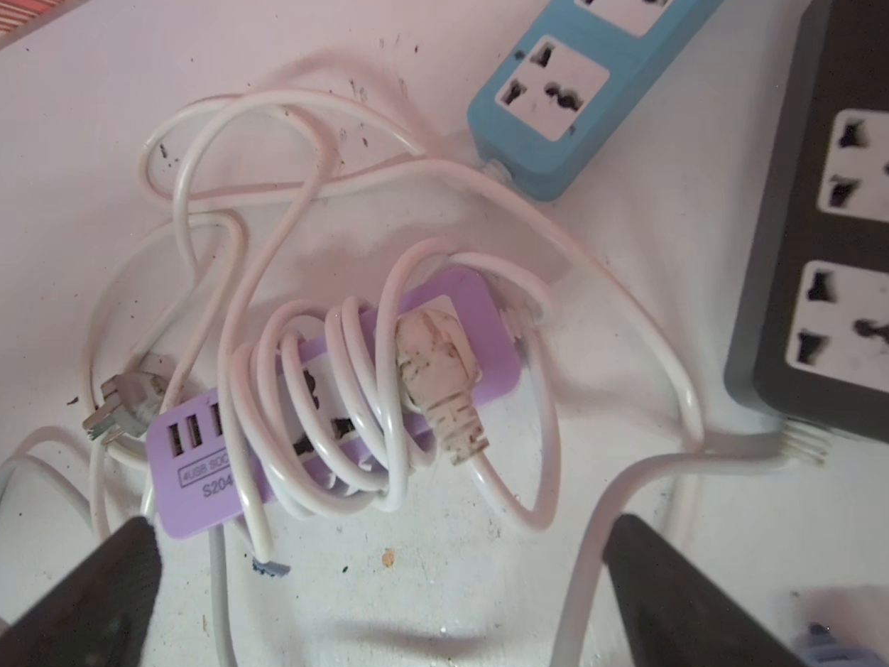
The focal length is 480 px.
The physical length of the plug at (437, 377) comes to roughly five centimetres.
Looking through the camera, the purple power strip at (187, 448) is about twenty-one centimetres away.
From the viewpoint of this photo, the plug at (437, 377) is sixteen centimetres away.
